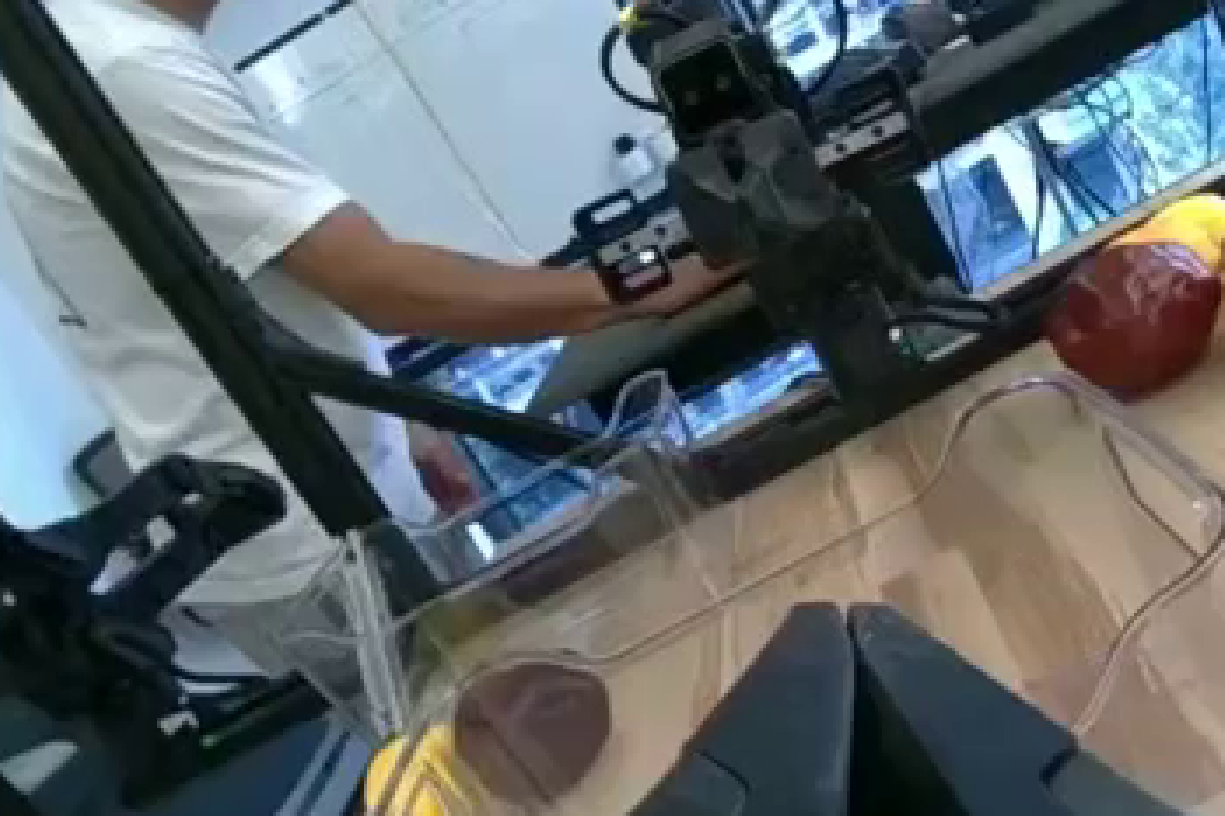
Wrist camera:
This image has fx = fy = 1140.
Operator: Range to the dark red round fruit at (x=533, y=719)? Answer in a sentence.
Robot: Seen from the camera, the dark red round fruit at (x=533, y=719) lies at a depth of 523 mm.
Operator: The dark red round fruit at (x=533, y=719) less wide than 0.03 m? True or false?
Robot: False
